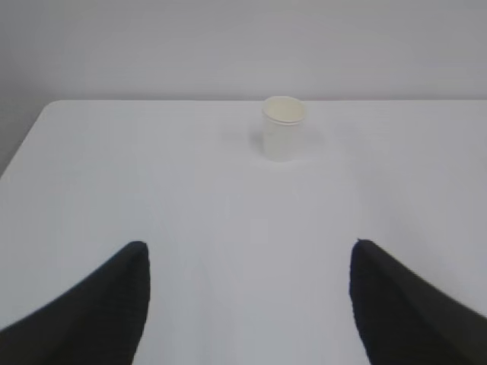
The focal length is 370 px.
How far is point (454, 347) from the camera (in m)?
0.065
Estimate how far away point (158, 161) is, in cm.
59.6
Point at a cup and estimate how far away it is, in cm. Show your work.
Position in the image: (284, 113)
Endpoints: (284, 96), (284, 161)
Size in the image = 161 - 96 = 65 px
Real size ≈ 10.6 cm
Distance from the camera = focal length · real size / size in the image = 370 · 10.6 / 65 = 60.3 cm
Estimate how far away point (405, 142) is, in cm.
66.5
